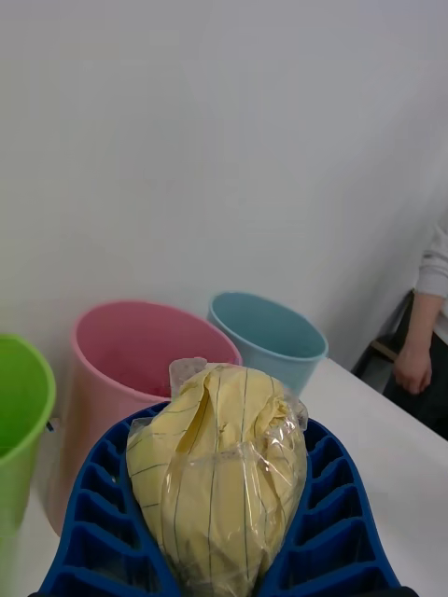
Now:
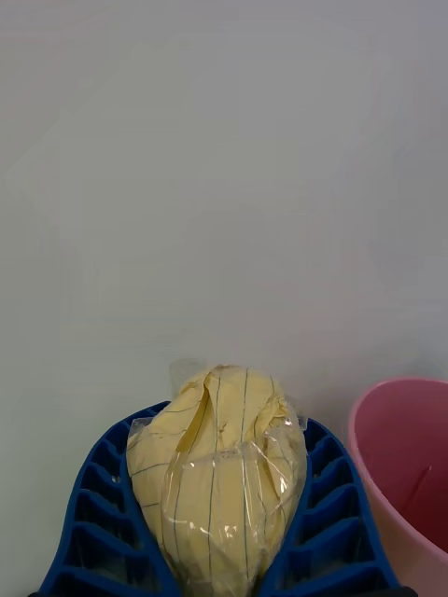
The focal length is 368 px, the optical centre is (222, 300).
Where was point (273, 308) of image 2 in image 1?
[32, 236]
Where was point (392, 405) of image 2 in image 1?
[129, 327]
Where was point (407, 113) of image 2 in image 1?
[148, 106]
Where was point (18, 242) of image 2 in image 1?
out of view
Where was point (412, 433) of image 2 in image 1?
[147, 355]
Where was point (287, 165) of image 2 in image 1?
[43, 113]
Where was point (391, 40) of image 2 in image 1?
[130, 48]
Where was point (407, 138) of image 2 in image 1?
[150, 125]
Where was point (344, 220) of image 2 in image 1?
[100, 175]
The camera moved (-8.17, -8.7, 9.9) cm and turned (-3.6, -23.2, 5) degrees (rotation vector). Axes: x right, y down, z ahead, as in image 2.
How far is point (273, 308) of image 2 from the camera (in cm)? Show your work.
Same point in image 1: (32, 236)
Lens distortion: small
With the camera's turn undone = (32, 236) rotated by (3.6, 23.2, -5) degrees = (189, 229)
Parallax in x = 189 - 273 = -84 px
Pixels from centre = 189 - 222 = -33 px
Depth = (focal length * move right - pixels from centre * move ahead) / parallax = (368 * (-8.17) - (-33) * 9.9) / (-84) = (-3006.56 - (-326.7)) / (-84) = -2679.86 / (-84) = 31.9 cm
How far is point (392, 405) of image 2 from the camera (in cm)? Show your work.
Same point in image 1: (129, 327)
Lens distortion: small
With the camera's turn undone = (129, 327) rotated by (3.6, 23.2, -5) degrees = (282, 305)
Parallax in x = 282 - 392 = -110 px
Pixels from centre = 282 - 222 = 60 px
Depth = (focal length * move right - pixels from centre * move ahead) / parallax = (368 * (-8.17) - 60 * 9.9) / (-110) = (-3006.56 - 594) / (-110) = -3600.56 / (-110) = 32.7 cm
